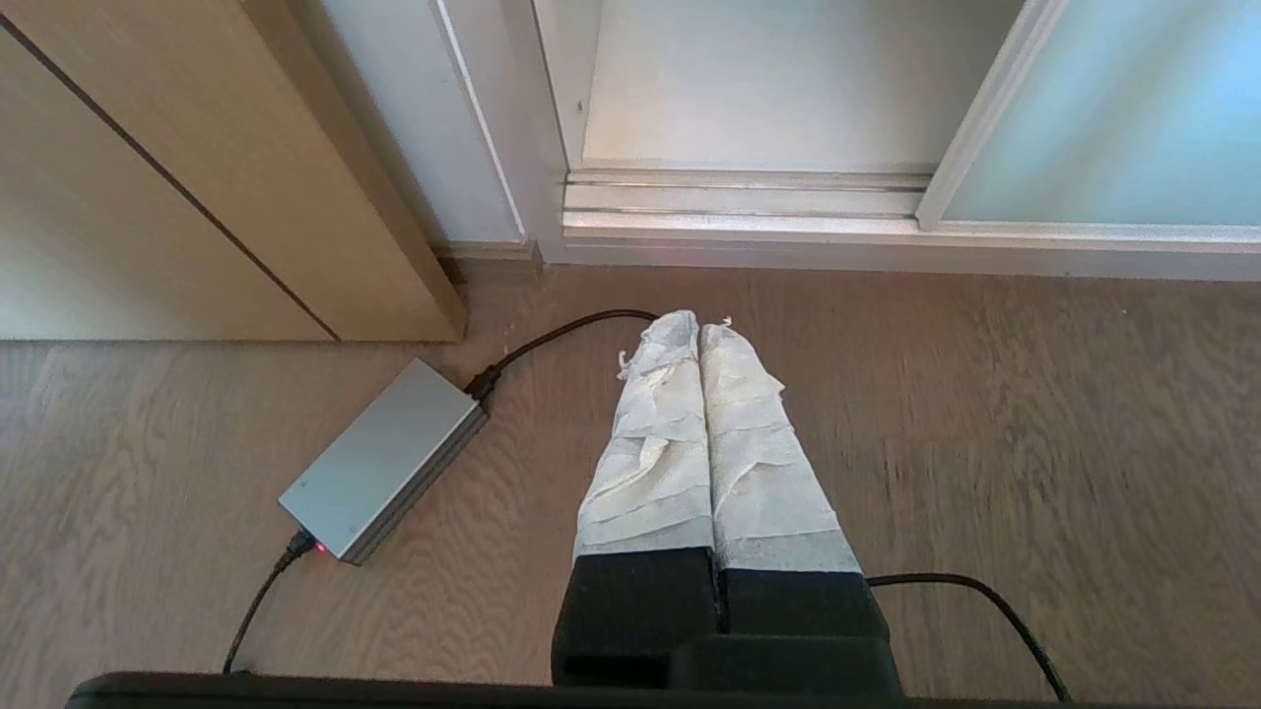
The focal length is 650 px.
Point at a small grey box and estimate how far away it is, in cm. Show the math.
Position in the image: (374, 471)
Edge pixels: (314, 536), (456, 388)
Apparent size = √((456 - 314)² + (536 - 388)²) = 205 px
Physical size ≈ 20.6 cm
Distance = focal length × physical size / apparent size = 650 × 20.6 / 205 = 65.3 cm
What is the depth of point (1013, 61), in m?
0.55
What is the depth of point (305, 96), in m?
0.44
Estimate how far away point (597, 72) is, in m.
0.89
